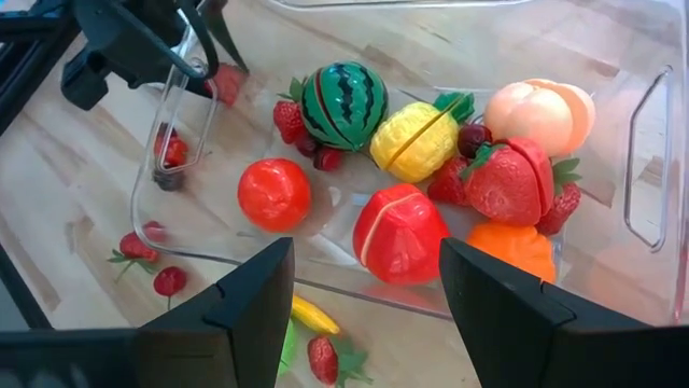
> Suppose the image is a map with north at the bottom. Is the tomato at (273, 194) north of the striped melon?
yes
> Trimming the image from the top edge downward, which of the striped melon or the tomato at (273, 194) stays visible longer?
the tomato
